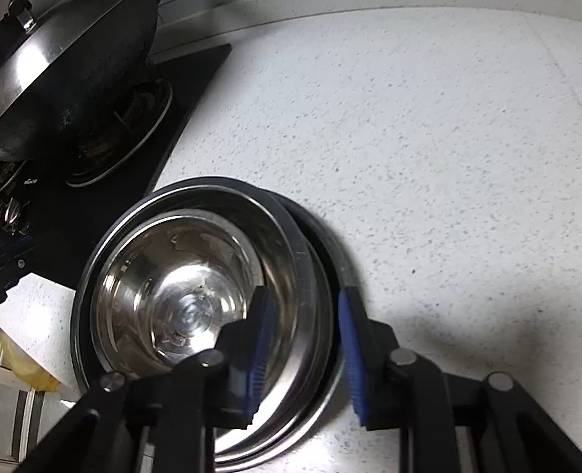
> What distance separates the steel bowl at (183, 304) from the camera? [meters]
0.207 meters
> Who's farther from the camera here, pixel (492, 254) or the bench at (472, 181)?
the bench at (472, 181)
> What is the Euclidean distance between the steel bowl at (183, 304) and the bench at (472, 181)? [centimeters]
21.6 centimeters
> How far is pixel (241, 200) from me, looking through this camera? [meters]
0.196 meters
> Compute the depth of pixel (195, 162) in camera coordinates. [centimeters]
30.0 centimeters
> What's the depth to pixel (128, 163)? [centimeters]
33.5 centimeters
